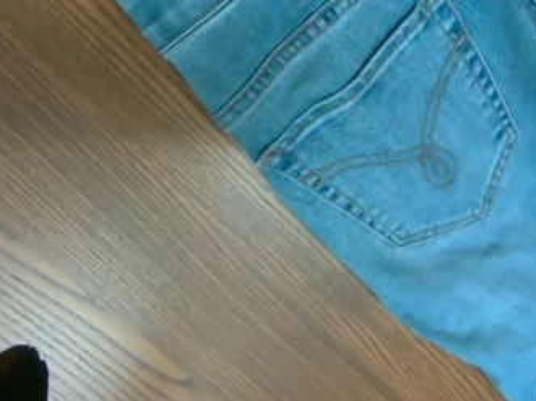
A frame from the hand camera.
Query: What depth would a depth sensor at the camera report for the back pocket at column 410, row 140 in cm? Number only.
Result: 31.8
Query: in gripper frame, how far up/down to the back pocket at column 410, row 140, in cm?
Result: down by 4.1
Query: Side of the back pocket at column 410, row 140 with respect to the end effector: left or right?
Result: right
